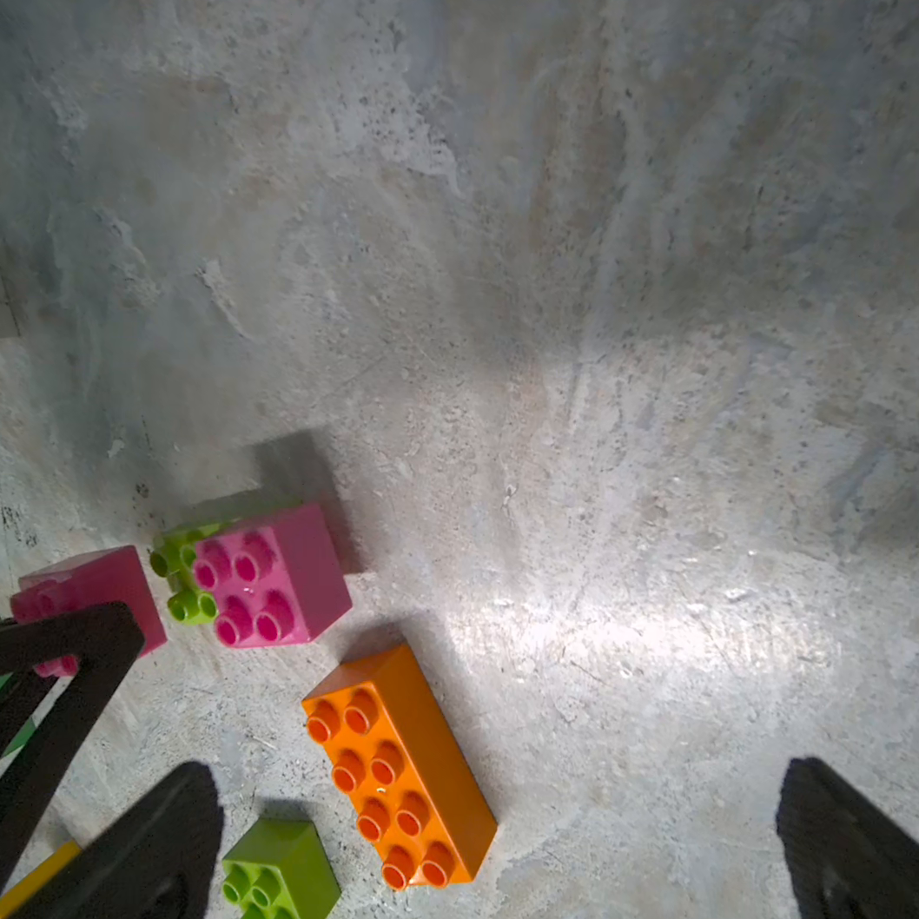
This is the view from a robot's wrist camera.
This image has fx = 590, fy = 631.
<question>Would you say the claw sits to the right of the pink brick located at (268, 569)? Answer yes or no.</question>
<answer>Yes</answer>
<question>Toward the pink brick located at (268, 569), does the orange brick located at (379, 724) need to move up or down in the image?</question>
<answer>up</answer>
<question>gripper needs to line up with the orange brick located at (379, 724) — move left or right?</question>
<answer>left</answer>
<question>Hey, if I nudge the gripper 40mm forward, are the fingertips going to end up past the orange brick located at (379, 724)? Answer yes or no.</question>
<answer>No</answer>
